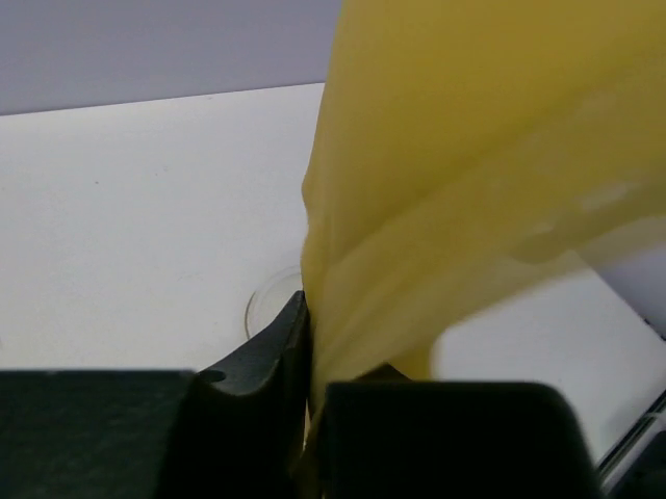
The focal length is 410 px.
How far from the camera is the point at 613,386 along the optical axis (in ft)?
1.674

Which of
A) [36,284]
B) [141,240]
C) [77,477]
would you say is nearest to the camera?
[77,477]

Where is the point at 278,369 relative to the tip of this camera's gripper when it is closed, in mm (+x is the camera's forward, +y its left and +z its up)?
(-70, 4, -5)

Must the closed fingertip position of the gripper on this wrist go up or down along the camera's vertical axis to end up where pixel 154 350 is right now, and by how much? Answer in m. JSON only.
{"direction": "down", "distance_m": 0.077}

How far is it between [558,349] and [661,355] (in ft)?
0.579

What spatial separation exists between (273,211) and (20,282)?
281mm

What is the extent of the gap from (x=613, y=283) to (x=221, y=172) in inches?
25.10

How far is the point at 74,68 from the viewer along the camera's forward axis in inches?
20.34

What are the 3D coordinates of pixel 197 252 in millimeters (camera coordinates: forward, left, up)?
(469, 155, 0)

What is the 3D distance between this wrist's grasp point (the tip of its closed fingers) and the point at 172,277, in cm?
33.7

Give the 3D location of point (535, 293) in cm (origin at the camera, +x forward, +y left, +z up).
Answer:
(57.0, -28.7, -5.8)

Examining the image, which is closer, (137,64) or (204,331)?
(204,331)

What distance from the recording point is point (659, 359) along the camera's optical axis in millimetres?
560

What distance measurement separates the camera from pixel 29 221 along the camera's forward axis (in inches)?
17.19

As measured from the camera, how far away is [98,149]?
523 millimetres

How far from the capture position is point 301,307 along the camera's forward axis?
12.5cm

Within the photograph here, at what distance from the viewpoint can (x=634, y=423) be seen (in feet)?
1.591

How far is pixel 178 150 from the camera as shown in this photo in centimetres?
55.7

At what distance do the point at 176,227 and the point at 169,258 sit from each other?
0.046m

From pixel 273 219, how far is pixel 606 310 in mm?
497

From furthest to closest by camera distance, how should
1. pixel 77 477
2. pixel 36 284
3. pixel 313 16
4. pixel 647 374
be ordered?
pixel 313 16
pixel 647 374
pixel 36 284
pixel 77 477

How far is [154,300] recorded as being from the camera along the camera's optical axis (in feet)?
1.379

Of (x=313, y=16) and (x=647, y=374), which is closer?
(x=647, y=374)

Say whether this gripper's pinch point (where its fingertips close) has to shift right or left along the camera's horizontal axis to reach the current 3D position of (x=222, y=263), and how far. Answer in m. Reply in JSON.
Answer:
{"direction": "left", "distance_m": 0.120}

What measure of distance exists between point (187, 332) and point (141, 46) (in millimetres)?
395

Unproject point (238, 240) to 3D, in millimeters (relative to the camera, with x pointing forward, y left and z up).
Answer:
(494, 112, 14)

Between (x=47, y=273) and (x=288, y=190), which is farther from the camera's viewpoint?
(x=288, y=190)
